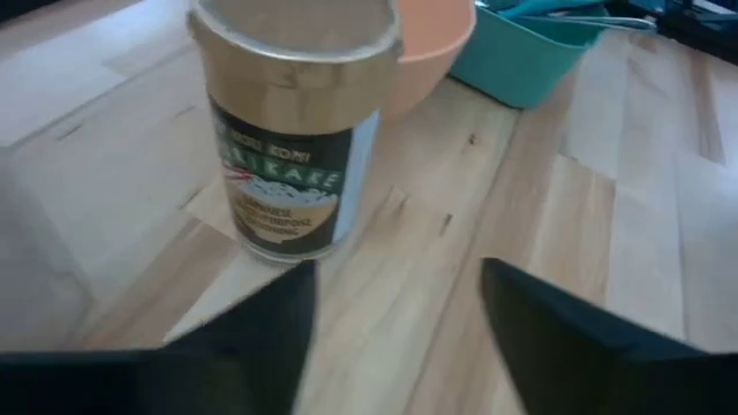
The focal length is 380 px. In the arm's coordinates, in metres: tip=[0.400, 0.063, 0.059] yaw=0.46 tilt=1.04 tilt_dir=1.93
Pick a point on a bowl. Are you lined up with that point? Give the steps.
Bowl: at (439, 21)
Spot straight below the gripper: (367, 354)
Error right in the image ~ 0.032 m
Error up in the image ~ 0.179 m
Image right, in the arm's axes = (cos(yaw), sin(yaw)) = (cos(0.46), sin(0.46)) = (0.896, 0.444)
Image up, in the arm's axes = (-sin(yaw), cos(yaw)) = (-0.444, 0.896)
Move = error right * image right + error up * image up = 0.032 * (0.896, 0.444) + 0.179 * (-0.444, 0.896) = (-0.051, 0.175) m
Target = tip + move = (0.400, 0.063) + (-0.051, 0.175) = (0.349, 0.238) m
Length of the move = sqrt((-0.051)**2 + 0.175**2) = 0.182 m
Lined up (within 0.02 m)? 0.182 >= 0.02, so no
